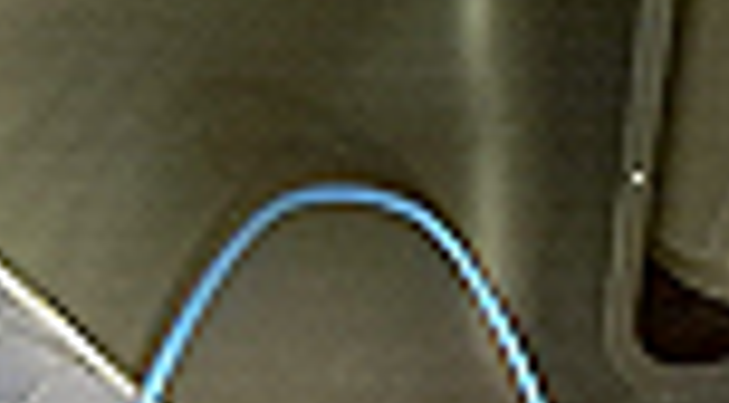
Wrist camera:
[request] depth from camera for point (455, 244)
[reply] 25.3cm
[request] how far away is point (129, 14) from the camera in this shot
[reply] 20.7cm
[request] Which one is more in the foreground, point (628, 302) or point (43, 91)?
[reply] point (43, 91)
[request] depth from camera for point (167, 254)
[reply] 22.9cm
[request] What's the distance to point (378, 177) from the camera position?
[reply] 24.3cm
